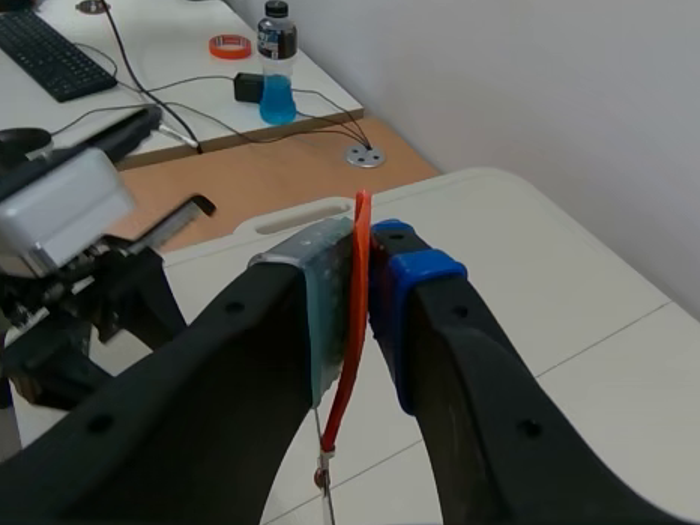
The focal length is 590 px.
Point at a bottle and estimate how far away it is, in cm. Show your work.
Location: (278, 30)
Endpoints: (277, 0), (277, 124)
Size in pixels = 124 - 0 = 124 px
True size ~ 22.4 cm
Distance = focal length * true size / size in pixels = 590 * 22.4 / 124 = 106.6 cm
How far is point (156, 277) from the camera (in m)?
0.27
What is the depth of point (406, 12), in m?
1.01
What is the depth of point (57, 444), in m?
0.06
